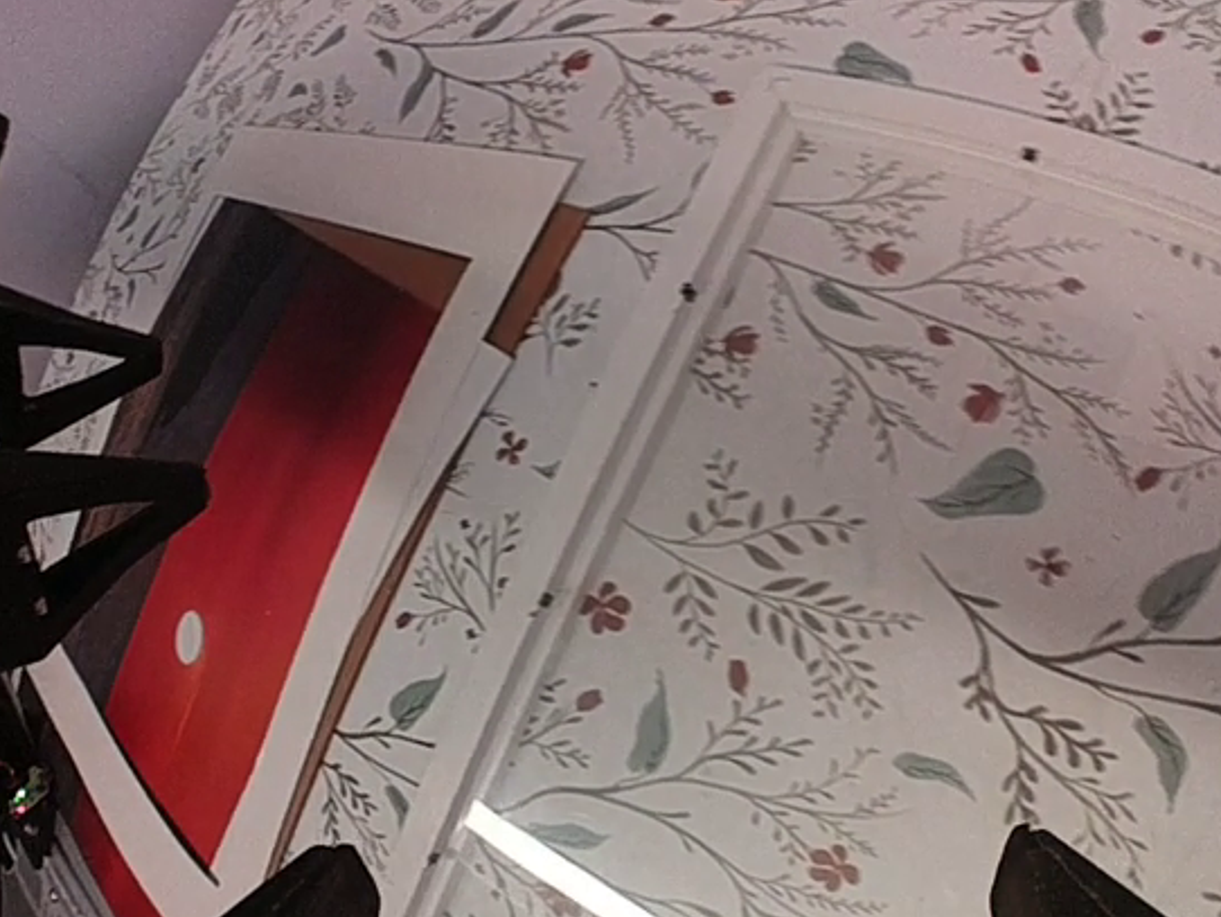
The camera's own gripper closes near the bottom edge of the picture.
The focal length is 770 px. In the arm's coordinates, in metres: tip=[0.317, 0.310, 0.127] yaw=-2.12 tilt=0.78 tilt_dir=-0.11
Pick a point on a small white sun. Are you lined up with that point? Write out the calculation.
Small white sun: at (192, 627)
Where the gripper would land if lowered vertically: (846, 782)
Error right in the image ≈ -0.301 m
Error up in the image ≈ 0.053 m
Image right, in the arm's axes = (cos(yaw), sin(yaw)) = (cos(-2.12), sin(-2.12)) = (-0.522, -0.853)
Image up, in the arm's axes = (-sin(yaw), cos(yaw)) = (0.853, -0.522)
Move = error right · image right + error up · image up = -0.301 · (-0.522, -0.853) + 0.053 · (0.853, -0.522) = (0.202, 0.229) m
Goal = tip + move = (0.317, 0.310) + (0.202, 0.229) = (0.519, 0.539) m
Distance to move = √(0.202² + 0.229²) = 0.305 m
Lined up (within 0.02 m)? 0.305 ≥ 0.02, so no
